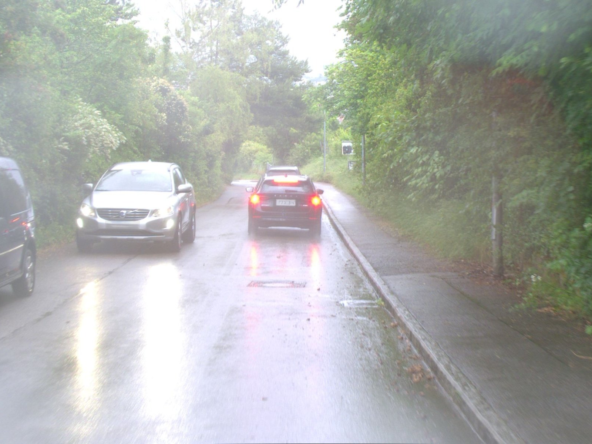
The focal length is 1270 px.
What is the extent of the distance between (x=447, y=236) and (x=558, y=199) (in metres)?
11.4

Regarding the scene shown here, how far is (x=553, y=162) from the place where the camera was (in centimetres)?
1275

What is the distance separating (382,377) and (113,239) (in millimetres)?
13725

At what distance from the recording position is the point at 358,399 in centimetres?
904

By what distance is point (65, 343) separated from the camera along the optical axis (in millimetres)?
11811

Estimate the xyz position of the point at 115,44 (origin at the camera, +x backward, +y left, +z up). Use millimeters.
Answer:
(-31267, 4451, 4345)

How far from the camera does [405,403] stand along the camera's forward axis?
345 inches

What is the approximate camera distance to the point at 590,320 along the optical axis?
1215cm

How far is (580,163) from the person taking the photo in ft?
38.0

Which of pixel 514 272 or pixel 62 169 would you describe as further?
pixel 62 169

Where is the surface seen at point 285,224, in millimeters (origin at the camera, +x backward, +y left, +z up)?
(-29088, 235, -58)

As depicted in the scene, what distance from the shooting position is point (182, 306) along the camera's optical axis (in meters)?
15.0

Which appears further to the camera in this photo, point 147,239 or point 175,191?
point 175,191

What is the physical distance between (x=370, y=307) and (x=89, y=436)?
8614 millimetres

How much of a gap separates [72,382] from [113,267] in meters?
10.9

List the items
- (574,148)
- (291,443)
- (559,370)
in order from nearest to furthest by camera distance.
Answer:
1. (291,443)
2. (559,370)
3. (574,148)

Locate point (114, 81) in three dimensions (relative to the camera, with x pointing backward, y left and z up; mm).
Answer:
(-30615, 4362, 3368)

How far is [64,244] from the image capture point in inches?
972

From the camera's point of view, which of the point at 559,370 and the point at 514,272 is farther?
the point at 514,272

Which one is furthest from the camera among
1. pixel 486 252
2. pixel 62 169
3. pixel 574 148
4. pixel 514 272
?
pixel 62 169

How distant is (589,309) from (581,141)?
1.64 metres

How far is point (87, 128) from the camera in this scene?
2674 cm

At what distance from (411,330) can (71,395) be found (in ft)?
15.4
